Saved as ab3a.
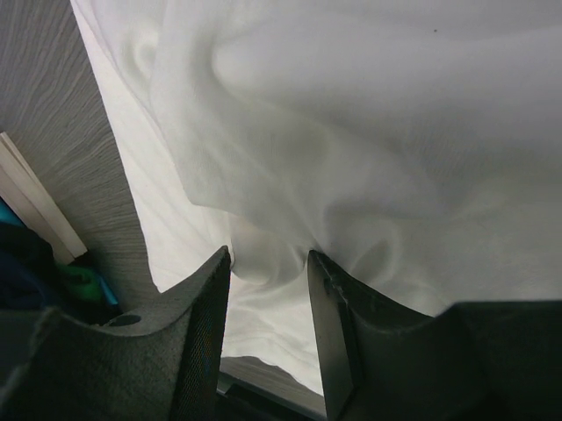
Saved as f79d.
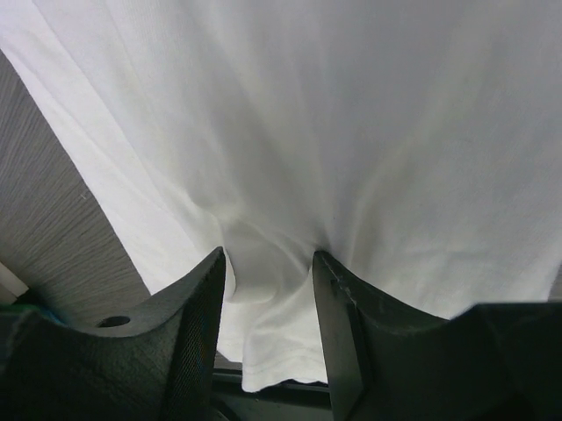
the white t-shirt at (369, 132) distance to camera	109 millimetres
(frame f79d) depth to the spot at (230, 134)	130 millimetres
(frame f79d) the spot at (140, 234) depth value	194 millimetres
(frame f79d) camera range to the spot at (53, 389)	38 millimetres
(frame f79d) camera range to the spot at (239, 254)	156 millimetres
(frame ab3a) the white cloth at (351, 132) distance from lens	107 millimetres
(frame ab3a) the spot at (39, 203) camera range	356 millimetres
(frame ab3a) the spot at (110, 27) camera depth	147 millimetres
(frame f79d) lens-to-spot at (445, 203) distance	112 millimetres
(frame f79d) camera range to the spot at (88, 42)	133 millimetres
